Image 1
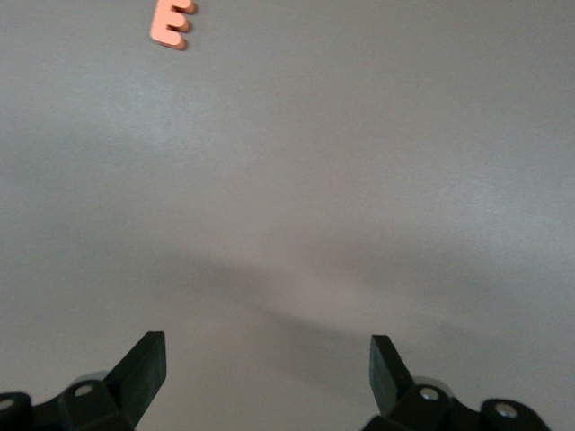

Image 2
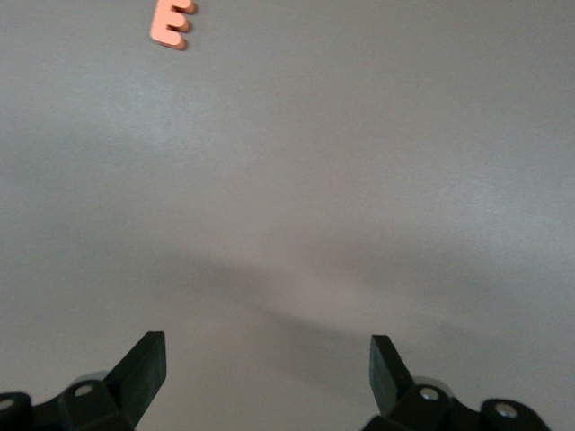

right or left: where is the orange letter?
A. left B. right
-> A
